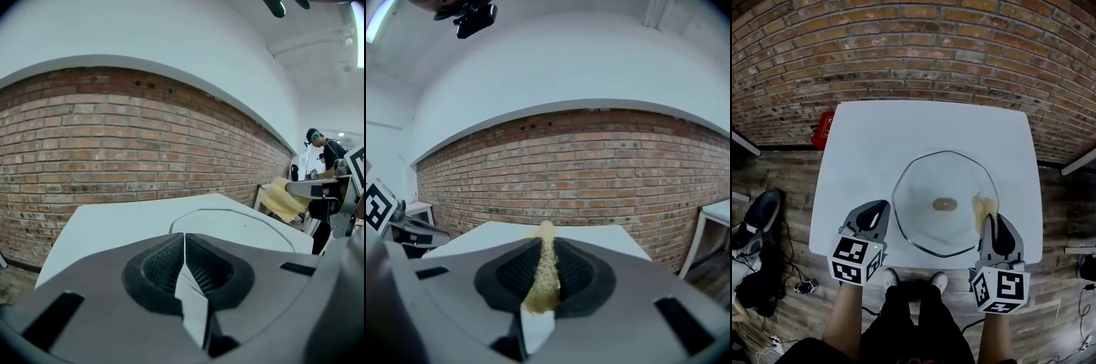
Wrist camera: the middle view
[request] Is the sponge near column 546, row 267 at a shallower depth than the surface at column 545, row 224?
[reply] yes
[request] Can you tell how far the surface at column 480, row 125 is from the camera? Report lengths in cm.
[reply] Approximately 65.0 centimeters.
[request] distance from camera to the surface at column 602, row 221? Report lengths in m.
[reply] Looks like 0.602 meters.
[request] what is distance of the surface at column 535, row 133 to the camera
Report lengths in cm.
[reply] Around 67.4 centimeters.
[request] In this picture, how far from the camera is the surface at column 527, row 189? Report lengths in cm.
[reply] I'd say 70.1 centimeters.
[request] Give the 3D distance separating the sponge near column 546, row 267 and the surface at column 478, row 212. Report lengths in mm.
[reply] roughly 942 millimeters
